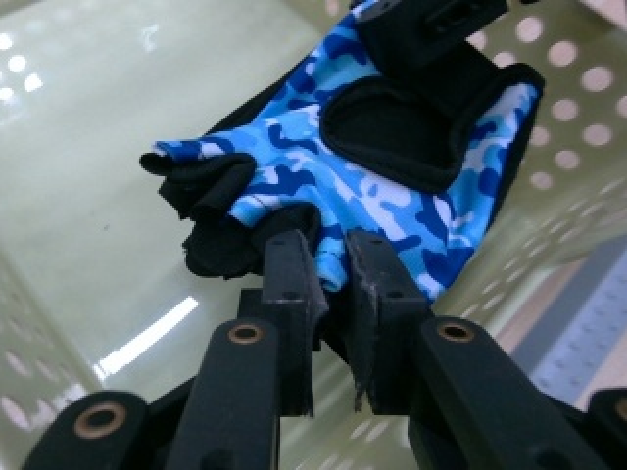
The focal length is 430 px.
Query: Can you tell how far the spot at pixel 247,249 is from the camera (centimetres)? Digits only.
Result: 9.2
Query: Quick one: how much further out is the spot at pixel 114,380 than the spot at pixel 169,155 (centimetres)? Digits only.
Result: 5.2
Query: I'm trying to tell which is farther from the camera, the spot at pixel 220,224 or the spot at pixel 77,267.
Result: spot at pixel 77,267
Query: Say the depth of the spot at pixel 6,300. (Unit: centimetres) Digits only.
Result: 13.3
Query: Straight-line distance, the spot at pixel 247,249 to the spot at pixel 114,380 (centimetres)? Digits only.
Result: 9.1
